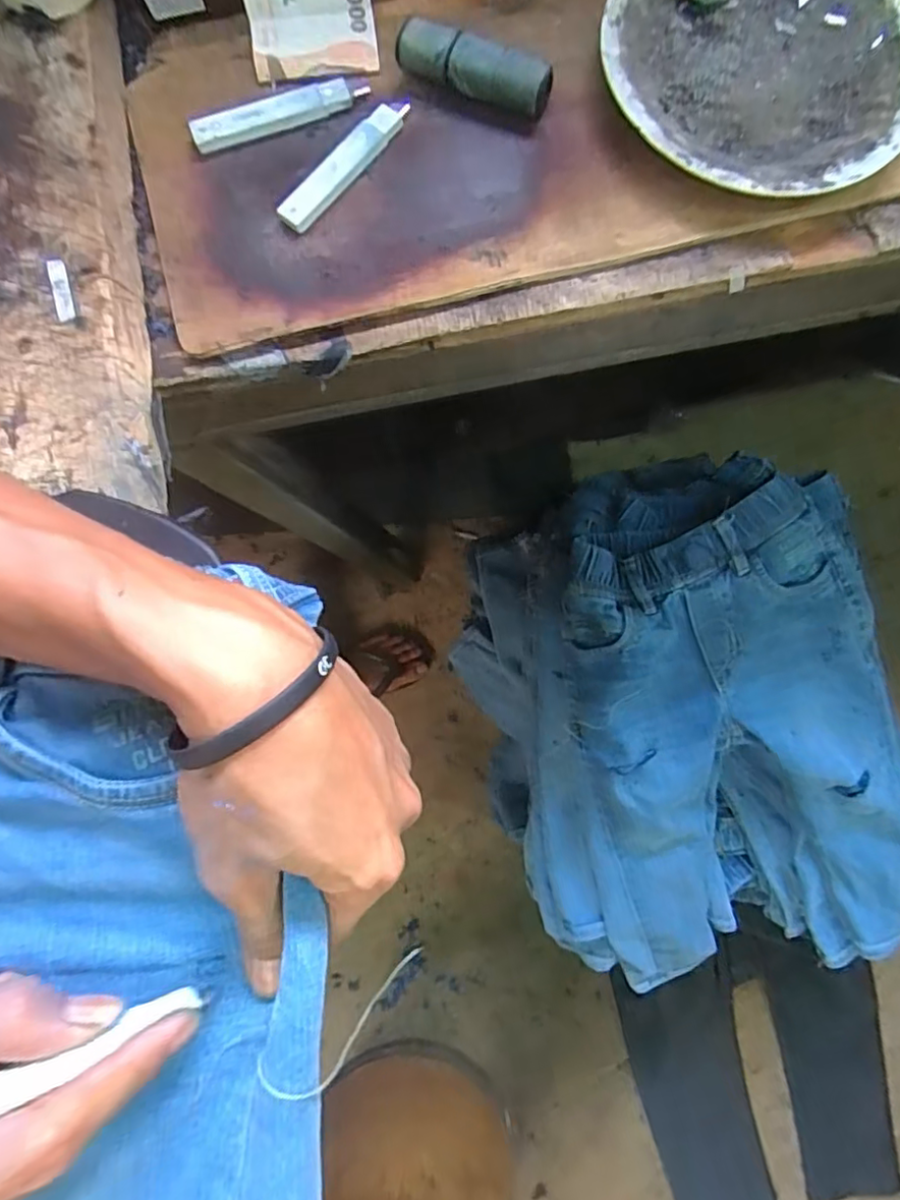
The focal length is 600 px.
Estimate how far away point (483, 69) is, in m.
0.309
